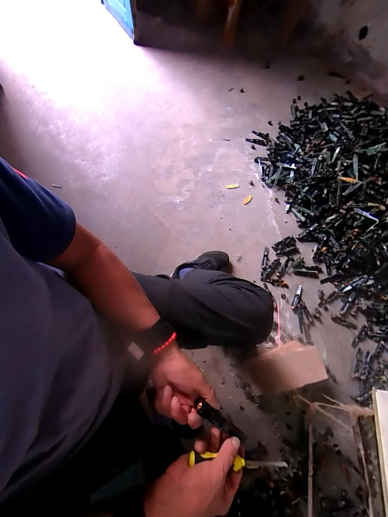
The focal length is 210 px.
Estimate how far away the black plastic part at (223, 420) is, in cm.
32.3
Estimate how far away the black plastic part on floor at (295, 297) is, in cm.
84.0
